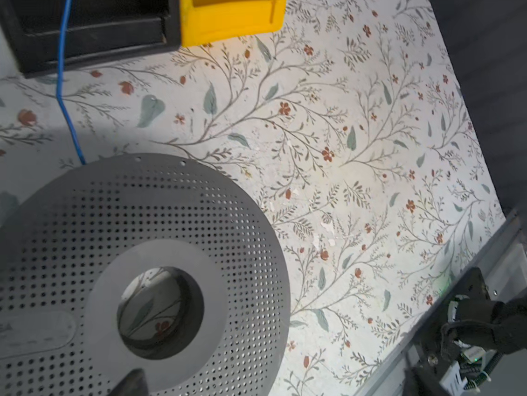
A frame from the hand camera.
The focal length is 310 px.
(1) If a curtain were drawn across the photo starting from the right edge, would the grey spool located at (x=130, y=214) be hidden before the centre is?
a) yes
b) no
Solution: b) no
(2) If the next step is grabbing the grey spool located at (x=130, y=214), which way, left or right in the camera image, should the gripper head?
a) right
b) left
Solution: b) left
